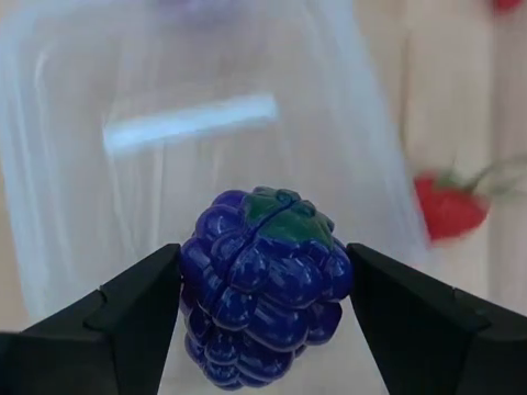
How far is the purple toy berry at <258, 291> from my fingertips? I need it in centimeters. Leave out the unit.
2.5
